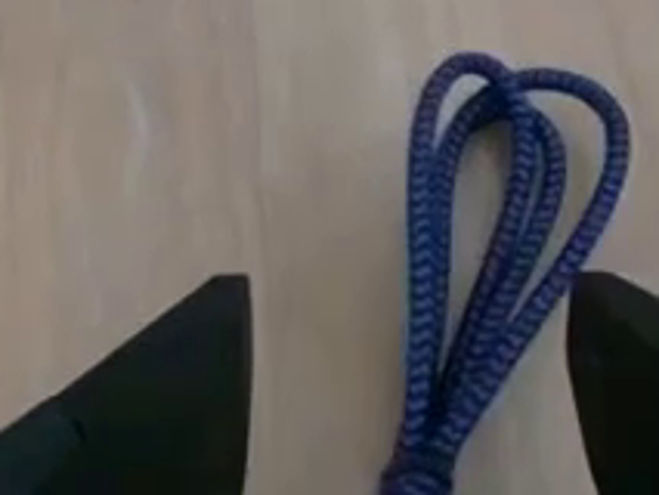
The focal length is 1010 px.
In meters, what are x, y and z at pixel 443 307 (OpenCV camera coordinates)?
(0.017, 0.008, 0.148)

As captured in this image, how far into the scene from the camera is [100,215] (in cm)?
15.6

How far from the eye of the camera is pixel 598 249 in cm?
15.7

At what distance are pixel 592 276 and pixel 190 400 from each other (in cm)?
4.8

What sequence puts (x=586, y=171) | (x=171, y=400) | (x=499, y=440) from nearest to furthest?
(x=171, y=400)
(x=499, y=440)
(x=586, y=171)

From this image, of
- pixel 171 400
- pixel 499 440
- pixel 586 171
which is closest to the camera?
pixel 171 400

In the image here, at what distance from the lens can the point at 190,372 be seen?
0.263 ft

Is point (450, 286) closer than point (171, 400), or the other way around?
point (171, 400)

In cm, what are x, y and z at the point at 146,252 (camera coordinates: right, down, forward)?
(-2.8, 0.0, 15.3)

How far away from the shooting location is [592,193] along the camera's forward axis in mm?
156

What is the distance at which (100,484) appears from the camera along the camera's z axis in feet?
0.209

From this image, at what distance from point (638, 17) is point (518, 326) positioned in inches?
2.69

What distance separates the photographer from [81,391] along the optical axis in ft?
0.253

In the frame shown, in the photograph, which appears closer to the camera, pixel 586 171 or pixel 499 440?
pixel 499 440

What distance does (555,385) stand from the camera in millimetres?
146

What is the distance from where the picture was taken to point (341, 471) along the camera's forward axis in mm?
139

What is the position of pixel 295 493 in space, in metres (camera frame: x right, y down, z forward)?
(-0.005, 0.032, 0.138)

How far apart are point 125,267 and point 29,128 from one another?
1.22 inches

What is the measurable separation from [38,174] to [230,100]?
3.4 cm

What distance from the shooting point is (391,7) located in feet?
0.581

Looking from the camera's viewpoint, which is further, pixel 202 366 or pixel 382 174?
pixel 382 174

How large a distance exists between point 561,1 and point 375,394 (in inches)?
3.25
